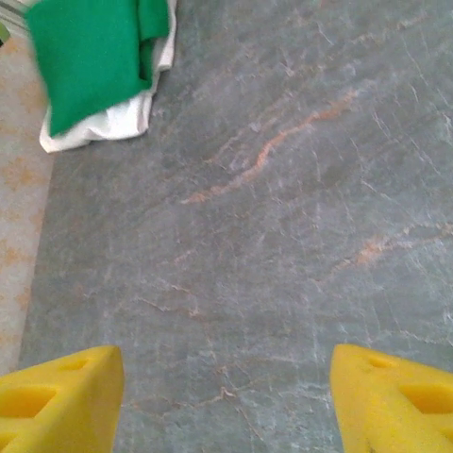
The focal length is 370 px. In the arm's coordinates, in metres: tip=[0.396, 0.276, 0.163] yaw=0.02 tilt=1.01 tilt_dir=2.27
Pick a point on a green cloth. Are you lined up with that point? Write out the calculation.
Green cloth: at (93, 44)
Spot straight below the gripper: (420, 341)
Gap right in the picture ≈ -0.290 m
Gap up in the picture ≈ 0.324 m
Picture right, in the arm's axes = (cos(yaw), sin(yaw)) = (cos(0.02), sin(0.02)) = (1.000, 0.020)
Picture up, in the arm's axes = (-sin(yaw), cos(yaw)) = (-0.020, 1.000)
Move = gap right * picture right + gap up * picture up = -0.290 * (1.000, 0.020) + 0.324 * (-0.020, 1.000) = (-0.296, 0.318) m
Goal = tip + move = (0.396, 0.276) + (-0.296, 0.318) = (0.100, 0.594) m
Length of the move = sqrt((-0.296)^2 + 0.318^2) = 0.434 m
Lined up (within 0.02 m)? 0.434 >= 0.02, so no
